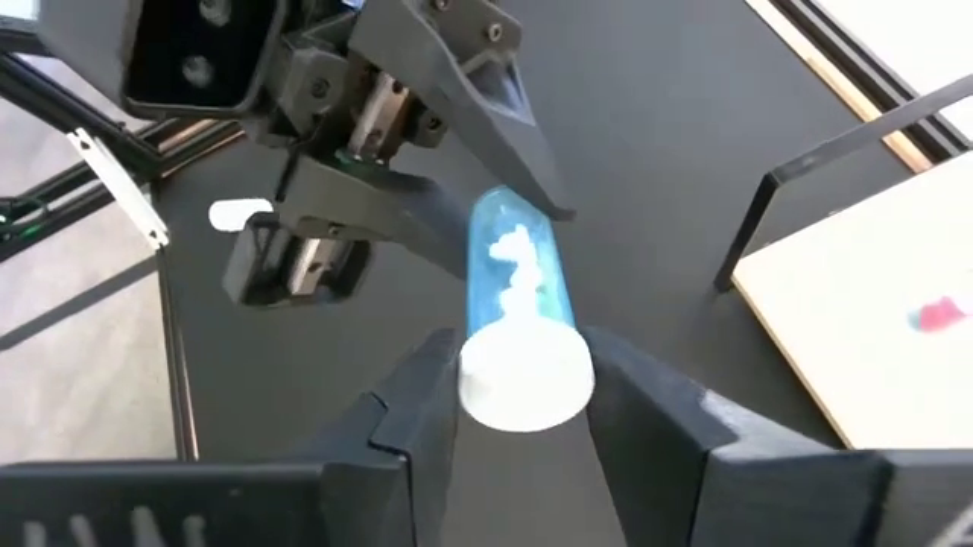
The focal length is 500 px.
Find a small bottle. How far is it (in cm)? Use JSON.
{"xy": [525, 356], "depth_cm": 8.6}
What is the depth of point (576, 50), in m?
0.540
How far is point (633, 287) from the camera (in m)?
0.435
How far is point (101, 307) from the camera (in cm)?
162.6
